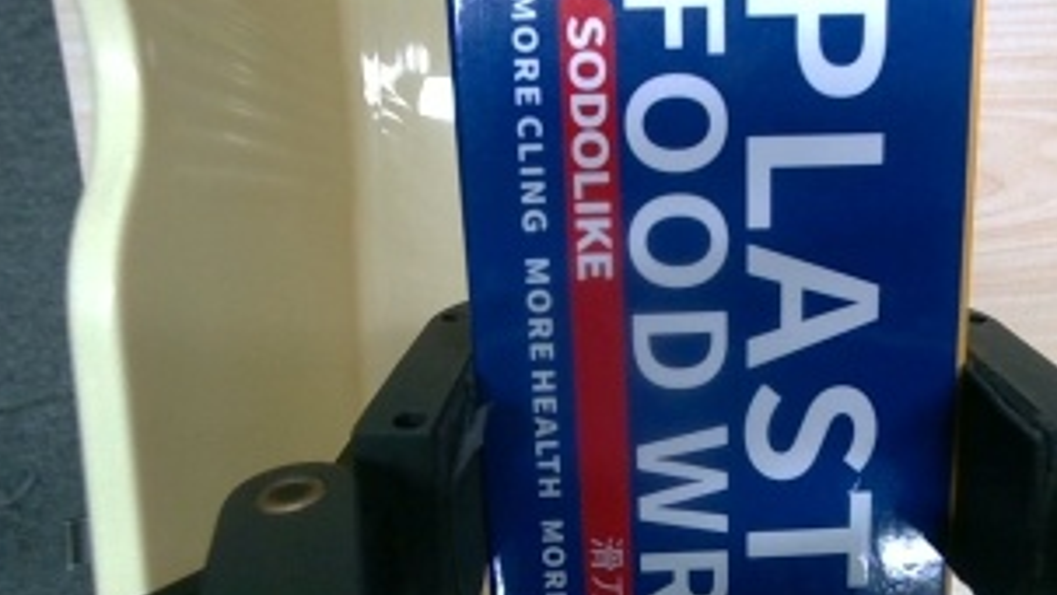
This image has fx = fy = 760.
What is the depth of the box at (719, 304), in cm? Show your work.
Real size ≈ 5.2 cm
Opposite edges: (474, 304), (960, 304)
Size in pixels = 960 - 474 = 486 px
Depth = focal length * real size / size in pixels = 760 * 5.2 / 486 = 8.1 cm
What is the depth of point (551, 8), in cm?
7.4
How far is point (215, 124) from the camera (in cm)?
19.4
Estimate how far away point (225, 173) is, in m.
0.199
